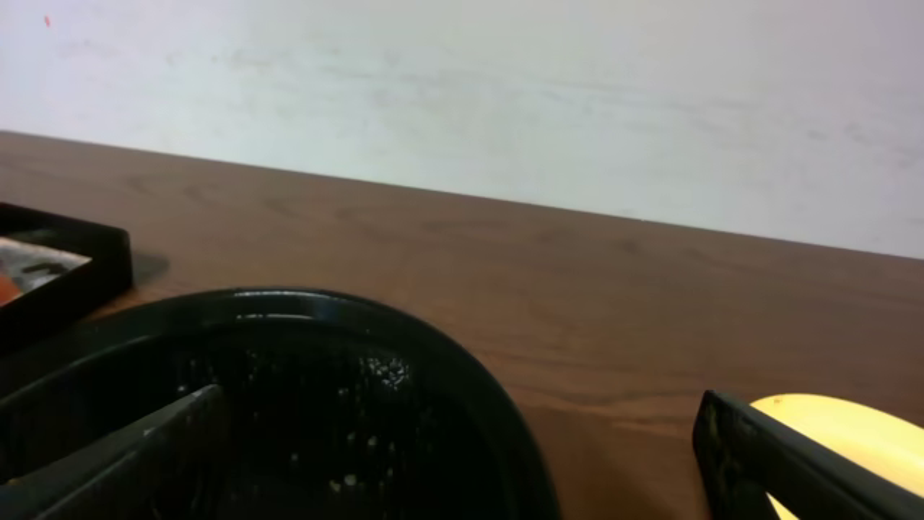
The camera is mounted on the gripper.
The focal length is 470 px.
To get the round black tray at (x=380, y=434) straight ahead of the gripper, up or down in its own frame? Down
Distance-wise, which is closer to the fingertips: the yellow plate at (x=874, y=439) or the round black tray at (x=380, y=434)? The round black tray
